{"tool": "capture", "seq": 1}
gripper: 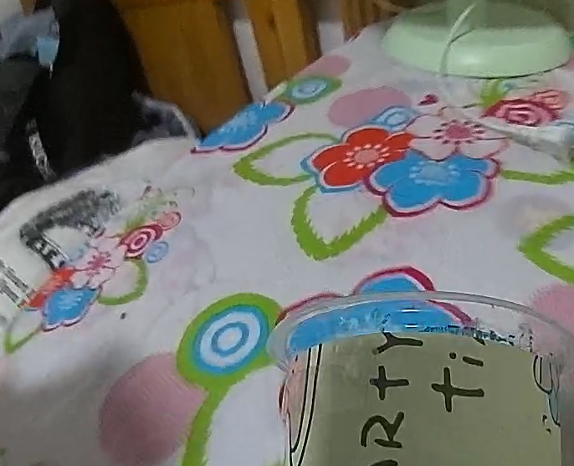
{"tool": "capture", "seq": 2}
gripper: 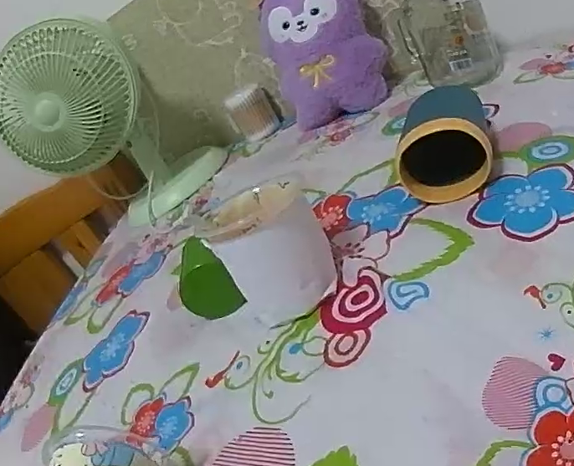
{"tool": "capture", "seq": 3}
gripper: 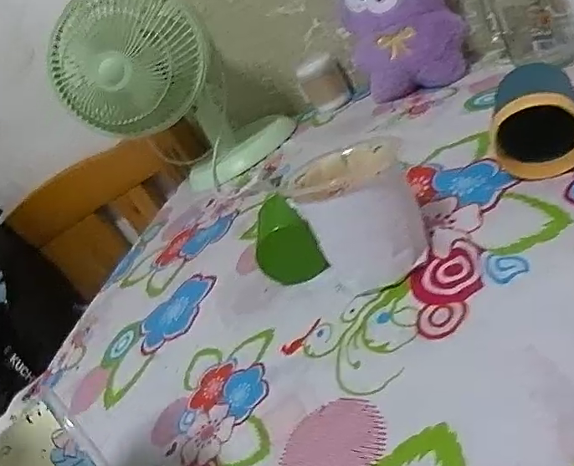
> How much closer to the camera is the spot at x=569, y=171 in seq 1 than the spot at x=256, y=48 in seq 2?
43.5 centimeters.
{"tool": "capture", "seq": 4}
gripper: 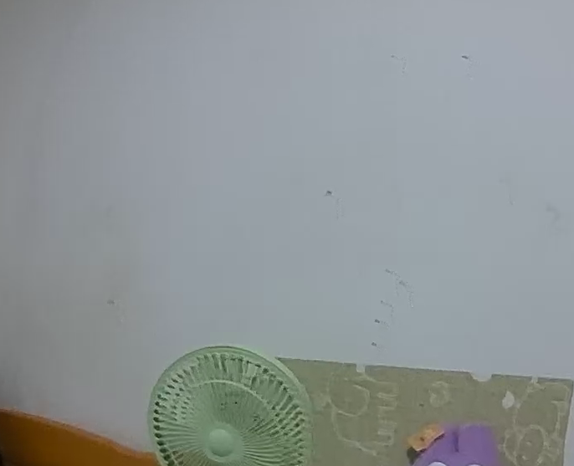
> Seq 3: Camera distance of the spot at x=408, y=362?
24.4 centimeters.
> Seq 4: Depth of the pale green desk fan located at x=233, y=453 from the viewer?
56.9 centimeters.
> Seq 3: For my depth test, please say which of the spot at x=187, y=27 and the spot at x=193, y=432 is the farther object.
The spot at x=187, y=27.
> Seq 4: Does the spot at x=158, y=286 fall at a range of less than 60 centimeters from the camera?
No.
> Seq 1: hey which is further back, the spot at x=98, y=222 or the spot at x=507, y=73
The spot at x=98, y=222.
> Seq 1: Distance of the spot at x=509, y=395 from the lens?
8.3 centimeters.
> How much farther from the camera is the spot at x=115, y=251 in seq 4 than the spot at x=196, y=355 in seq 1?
68.0 centimeters.
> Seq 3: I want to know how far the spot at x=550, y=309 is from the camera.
21.9 centimeters.
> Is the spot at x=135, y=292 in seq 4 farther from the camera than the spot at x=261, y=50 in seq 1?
Yes.
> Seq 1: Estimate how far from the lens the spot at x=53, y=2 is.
72.9 centimeters.
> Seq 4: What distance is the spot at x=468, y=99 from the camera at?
74.2 centimeters.
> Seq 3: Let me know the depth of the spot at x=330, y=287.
33.7 centimeters.
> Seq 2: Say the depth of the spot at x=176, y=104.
78.9 centimeters.
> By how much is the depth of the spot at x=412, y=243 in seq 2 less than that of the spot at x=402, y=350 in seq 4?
40.2 centimeters.
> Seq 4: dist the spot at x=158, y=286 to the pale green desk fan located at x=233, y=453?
38.4 centimeters.
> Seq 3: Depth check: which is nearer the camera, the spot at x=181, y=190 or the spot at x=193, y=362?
The spot at x=193, y=362.
